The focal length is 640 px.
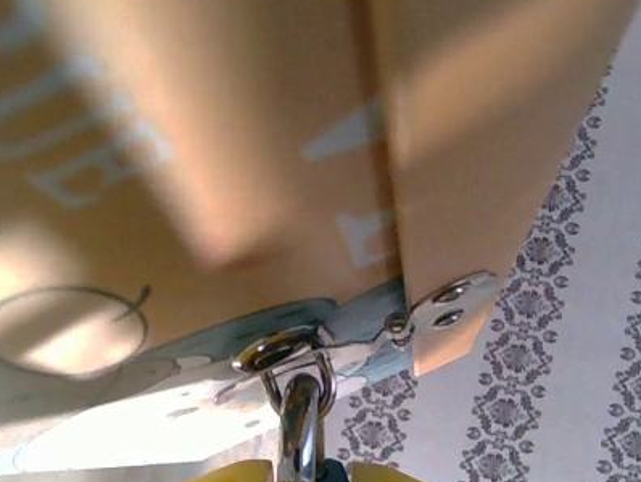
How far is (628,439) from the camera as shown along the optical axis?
652 millimetres

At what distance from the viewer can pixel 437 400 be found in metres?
0.69

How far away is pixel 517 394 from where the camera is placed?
680 mm

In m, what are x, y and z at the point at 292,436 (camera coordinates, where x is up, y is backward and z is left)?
(-0.023, -0.073, 0.003)

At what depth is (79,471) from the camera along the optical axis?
248 millimetres

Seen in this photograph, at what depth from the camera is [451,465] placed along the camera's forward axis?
26.82 inches

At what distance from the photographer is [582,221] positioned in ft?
2.27

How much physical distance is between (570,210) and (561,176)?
0.128ft

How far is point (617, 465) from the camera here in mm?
651

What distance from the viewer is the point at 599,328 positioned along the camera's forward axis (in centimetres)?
67.4

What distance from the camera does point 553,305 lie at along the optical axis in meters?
0.69

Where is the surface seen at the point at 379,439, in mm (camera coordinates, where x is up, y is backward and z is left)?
(-220, -699, -65)

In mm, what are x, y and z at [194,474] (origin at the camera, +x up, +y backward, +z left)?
(-140, -373, 76)

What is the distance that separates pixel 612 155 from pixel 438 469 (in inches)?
15.33
